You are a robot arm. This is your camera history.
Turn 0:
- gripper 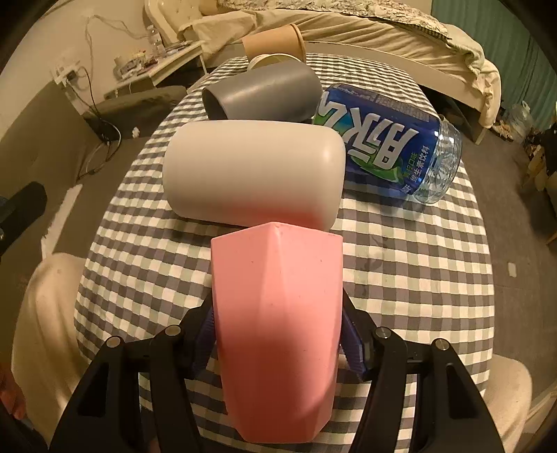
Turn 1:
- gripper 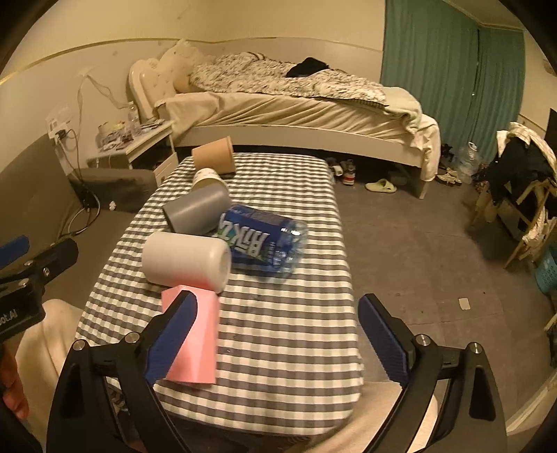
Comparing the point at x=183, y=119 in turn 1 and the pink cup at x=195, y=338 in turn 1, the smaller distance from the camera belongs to the pink cup at x=195, y=338 in turn 1.
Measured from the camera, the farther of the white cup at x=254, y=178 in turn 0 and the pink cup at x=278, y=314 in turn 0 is the white cup.
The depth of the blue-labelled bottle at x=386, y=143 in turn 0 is 12 cm.
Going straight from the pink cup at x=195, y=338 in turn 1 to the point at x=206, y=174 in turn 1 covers 28 cm.
